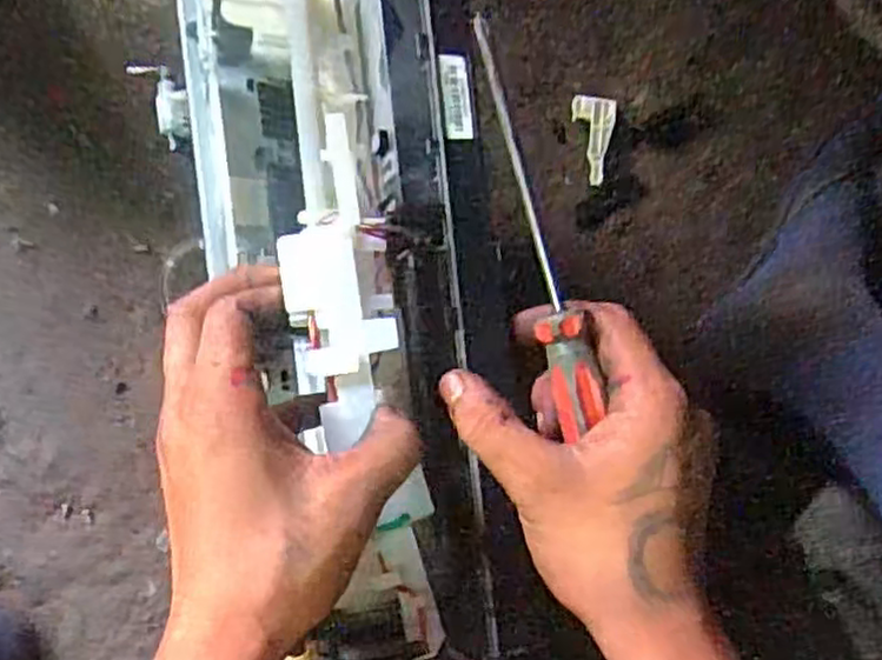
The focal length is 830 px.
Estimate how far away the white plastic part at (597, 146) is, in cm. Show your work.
Endpoints: (596, 96), (590, 186)
True size ~ 7.5 cm
Apparent size = sqrt((596 - 590)**2 + (186 - 96)**2) = 90 px
Distance from the camera = focal length * true size / apparent size = 830 * 7.5 / 90 = 69.2 cm
